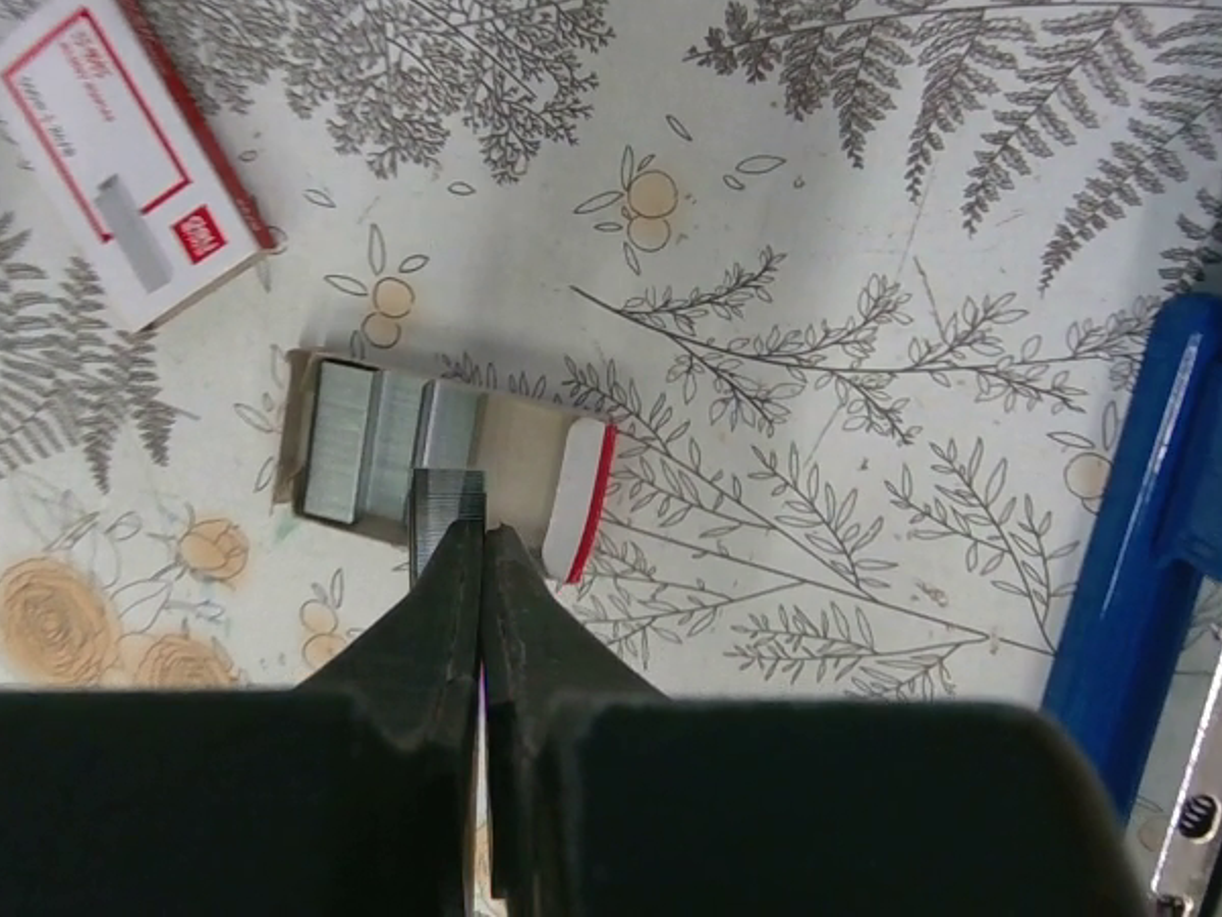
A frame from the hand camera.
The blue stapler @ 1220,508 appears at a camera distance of 0.153 m.
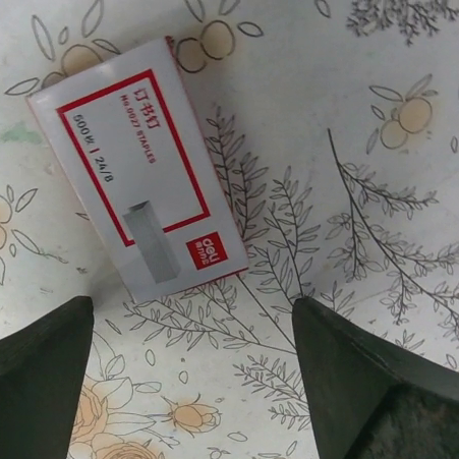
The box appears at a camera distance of 0.114 m.
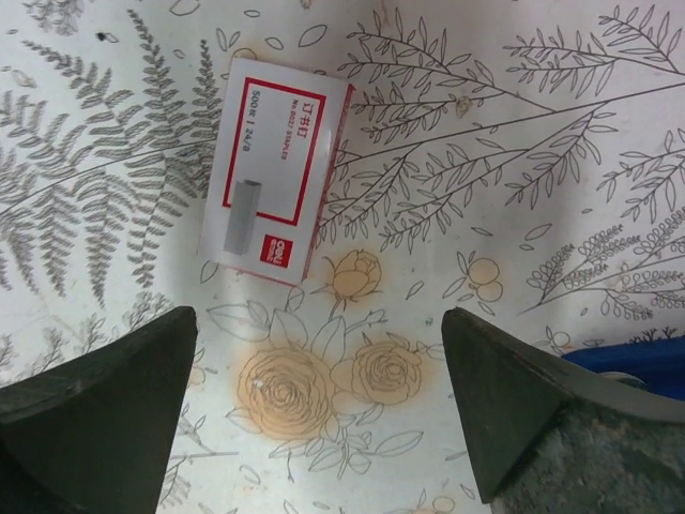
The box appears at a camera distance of 0.146 m.
